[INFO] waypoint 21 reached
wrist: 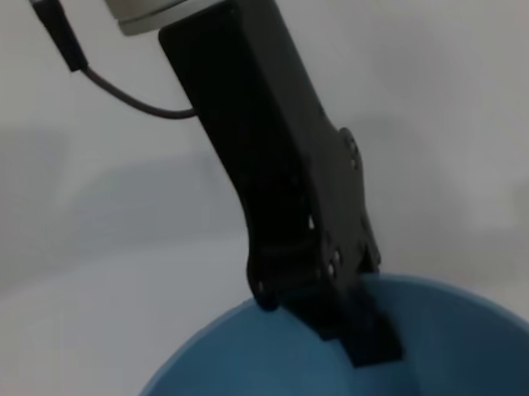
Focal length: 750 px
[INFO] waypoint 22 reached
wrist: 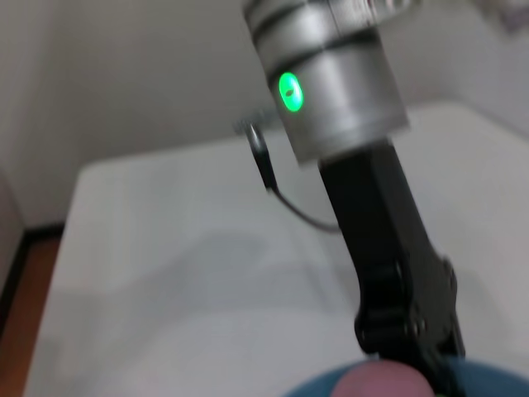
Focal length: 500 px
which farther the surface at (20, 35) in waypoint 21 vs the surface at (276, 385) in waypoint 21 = surface at (20, 35) in waypoint 21
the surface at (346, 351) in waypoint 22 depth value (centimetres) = 40.8
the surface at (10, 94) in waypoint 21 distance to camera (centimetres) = 52.2
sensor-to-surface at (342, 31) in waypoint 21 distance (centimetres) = 52.5
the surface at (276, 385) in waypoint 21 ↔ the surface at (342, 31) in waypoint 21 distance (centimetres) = 27.5
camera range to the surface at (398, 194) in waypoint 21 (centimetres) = 43.6
